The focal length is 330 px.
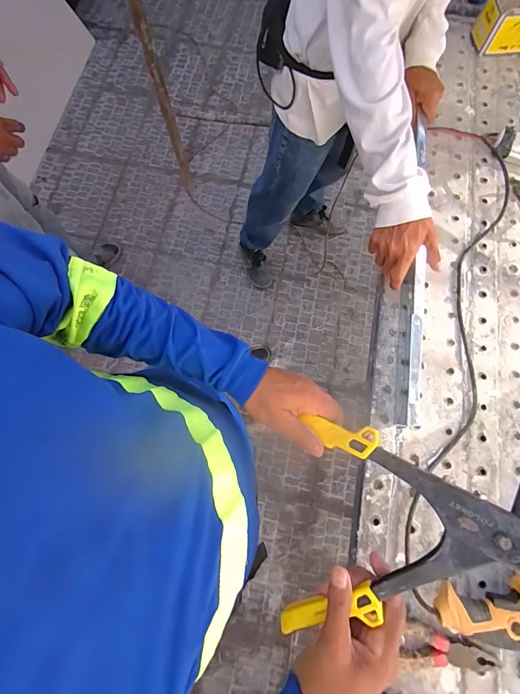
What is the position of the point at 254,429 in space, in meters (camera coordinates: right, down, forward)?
(-0.020, 0.334, 1.413)

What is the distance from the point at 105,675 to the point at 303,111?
0.931m

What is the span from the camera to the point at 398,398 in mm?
553

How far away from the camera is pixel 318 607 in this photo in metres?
0.345

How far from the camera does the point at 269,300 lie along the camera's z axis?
4.996 feet

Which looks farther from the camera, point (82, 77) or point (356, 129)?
point (82, 77)

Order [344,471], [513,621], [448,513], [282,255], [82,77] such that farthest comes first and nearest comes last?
[82,77]
[282,255]
[344,471]
[513,621]
[448,513]

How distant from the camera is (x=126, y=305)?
35.1cm

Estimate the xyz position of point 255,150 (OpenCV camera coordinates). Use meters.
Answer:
(-0.025, -1.105, 1.721)

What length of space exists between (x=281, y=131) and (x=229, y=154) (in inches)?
42.35

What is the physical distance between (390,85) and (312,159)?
0.502m

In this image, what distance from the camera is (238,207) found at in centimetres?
163.9

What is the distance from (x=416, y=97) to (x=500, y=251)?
1.151 ft

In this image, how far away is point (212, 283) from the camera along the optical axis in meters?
1.567

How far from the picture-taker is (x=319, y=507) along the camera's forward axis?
1.329 meters

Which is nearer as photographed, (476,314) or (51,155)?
(476,314)

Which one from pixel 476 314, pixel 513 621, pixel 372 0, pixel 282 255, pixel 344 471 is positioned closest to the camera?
pixel 372 0

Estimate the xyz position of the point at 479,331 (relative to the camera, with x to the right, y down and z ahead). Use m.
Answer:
(0.388, -0.030, 0.569)

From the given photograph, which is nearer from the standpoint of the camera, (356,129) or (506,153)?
(356,129)

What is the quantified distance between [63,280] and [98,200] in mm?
1639

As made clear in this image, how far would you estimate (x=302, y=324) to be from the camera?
4.921 feet

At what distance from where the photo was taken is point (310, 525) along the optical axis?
1328mm

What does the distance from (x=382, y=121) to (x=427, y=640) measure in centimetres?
71.7
